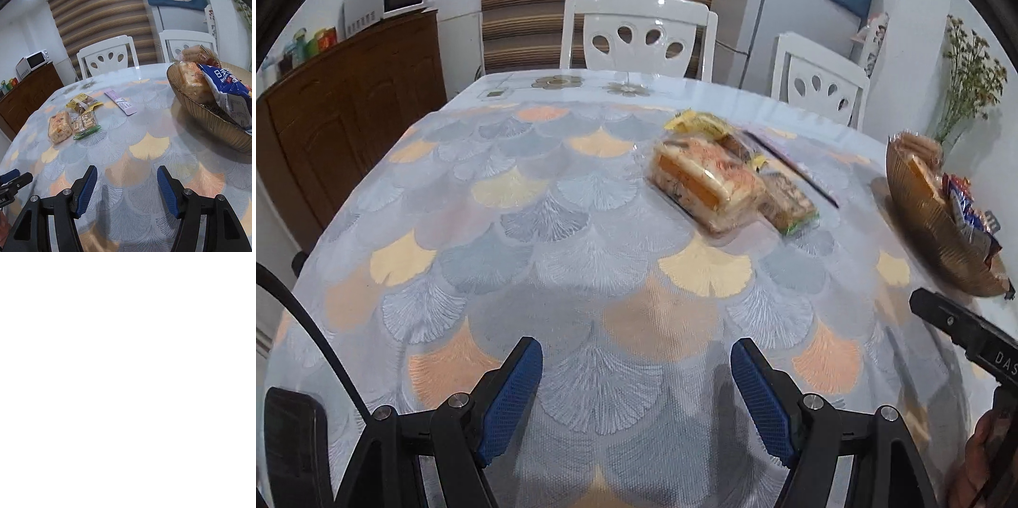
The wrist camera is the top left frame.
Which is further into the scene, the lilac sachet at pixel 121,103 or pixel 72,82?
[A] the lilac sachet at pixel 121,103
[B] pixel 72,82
[B]
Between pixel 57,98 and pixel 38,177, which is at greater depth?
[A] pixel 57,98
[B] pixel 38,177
[A]
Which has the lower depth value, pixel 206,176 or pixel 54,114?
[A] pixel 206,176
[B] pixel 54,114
[A]
